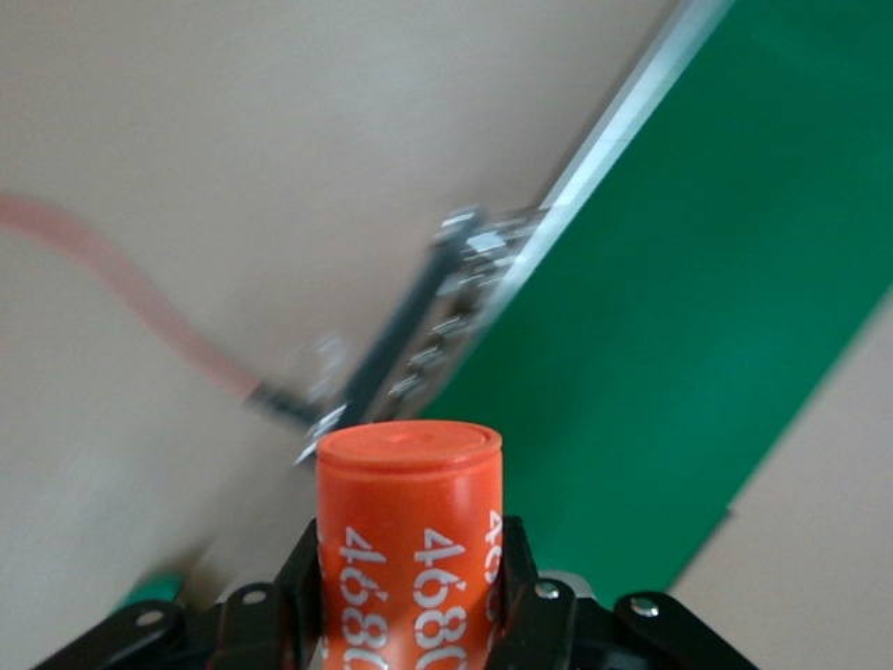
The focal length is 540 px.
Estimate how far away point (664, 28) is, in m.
0.27
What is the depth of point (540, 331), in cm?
21.5
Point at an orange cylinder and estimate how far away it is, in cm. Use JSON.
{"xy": [410, 489], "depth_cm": 10.8}
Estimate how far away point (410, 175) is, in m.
0.26
